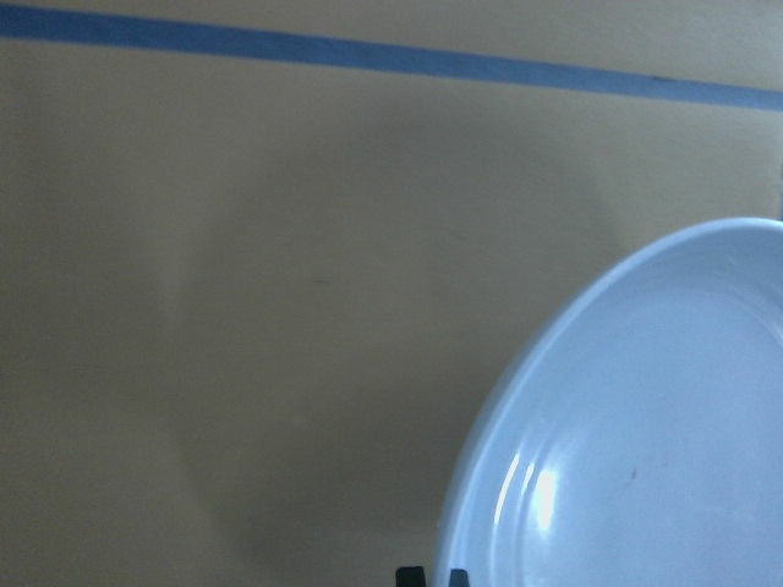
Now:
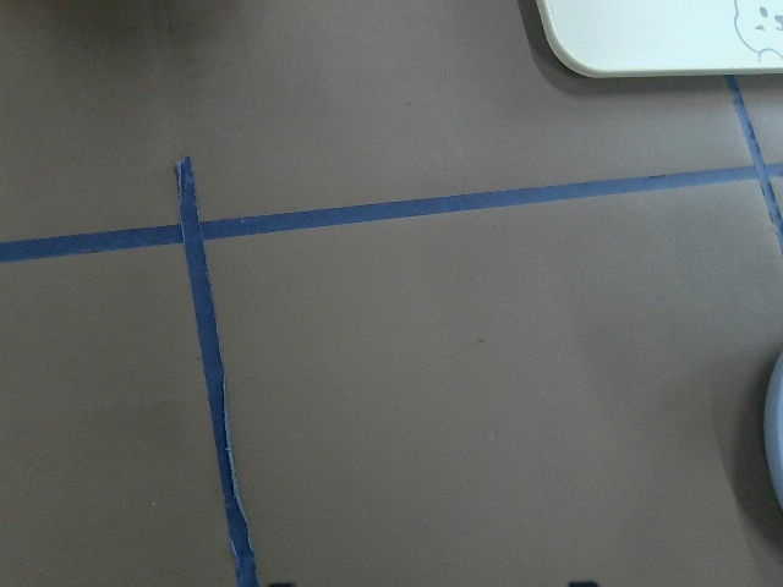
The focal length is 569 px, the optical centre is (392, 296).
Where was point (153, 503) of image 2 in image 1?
out of view
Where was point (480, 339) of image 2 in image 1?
[320, 284]
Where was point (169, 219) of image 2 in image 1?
out of view
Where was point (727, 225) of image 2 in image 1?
[728, 173]
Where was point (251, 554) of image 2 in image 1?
out of view
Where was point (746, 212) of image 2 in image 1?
[759, 159]
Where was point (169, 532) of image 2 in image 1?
out of view
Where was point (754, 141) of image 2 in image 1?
out of view
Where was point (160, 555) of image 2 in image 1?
out of view
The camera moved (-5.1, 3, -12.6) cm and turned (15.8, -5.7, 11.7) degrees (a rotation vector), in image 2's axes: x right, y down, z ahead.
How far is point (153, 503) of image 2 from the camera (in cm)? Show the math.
In image 1: out of view, so can't triangulate
Depth by eye ≈ 26.2 cm
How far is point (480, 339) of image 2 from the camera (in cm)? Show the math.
In image 1: (320, 284)
Lens distortion: small
With the camera's turn undone = (320, 284) rotated by (-15.8, 5.7, -11.7) degrees = (391, 452)
Disparity in y = 452 - 339 = 113 px
Pixels from centre = 452 - 296 = 156 px
Depth = (focal length · move down - pixels from centre · move ahead) / disparity = (569 · 3 - 156 · (-12.6)) / 113 = (1707 - (-1965.6)) / 113 = 3672.6 / 113 = 32.5 cm
